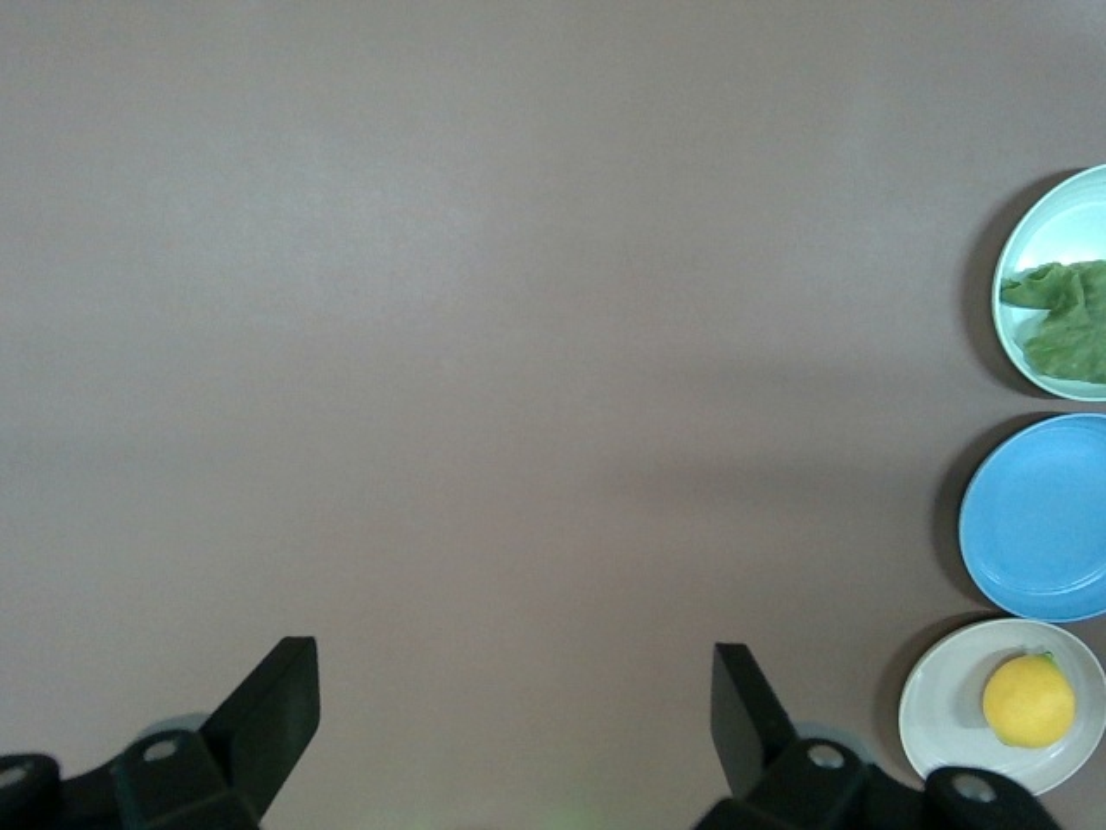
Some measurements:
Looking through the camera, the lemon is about 60.0 cm away.
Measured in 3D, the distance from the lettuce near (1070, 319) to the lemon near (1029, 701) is 34.2 cm.
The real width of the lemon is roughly 7.8 cm.
